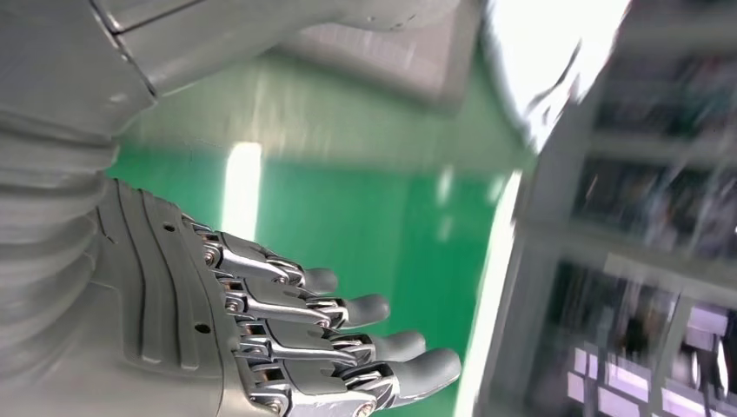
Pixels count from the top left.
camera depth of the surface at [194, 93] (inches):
8.3
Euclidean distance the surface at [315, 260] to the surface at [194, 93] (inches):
6.8
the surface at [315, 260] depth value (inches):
13.2
